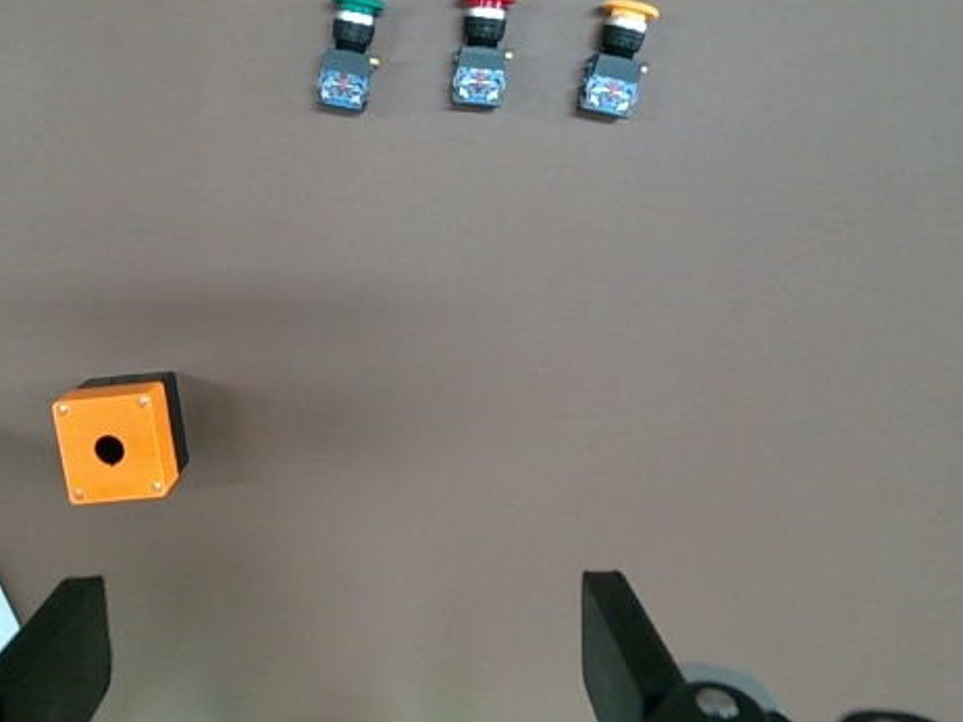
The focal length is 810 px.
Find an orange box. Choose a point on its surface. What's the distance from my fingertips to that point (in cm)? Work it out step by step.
Where the fingertips would meet: pixel (344, 587), depth: about 16.4 cm
Orange box: pixel (117, 425), depth: about 57.2 cm
Forward = object depth - fingertip depth = 57.2 - 16.4 = 40.8 cm
Right of the fingertips: about -18.9 cm
Down from the fingertips: about 3.4 cm
Distance = sqrt(forward^2 + right^2 + down^2) = sqrt(40.8^2 + (-18.9)^2 + 3.4^2) = 45.1 cm
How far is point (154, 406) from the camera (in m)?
0.579
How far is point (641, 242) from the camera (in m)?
0.605
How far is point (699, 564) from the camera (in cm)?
64.8
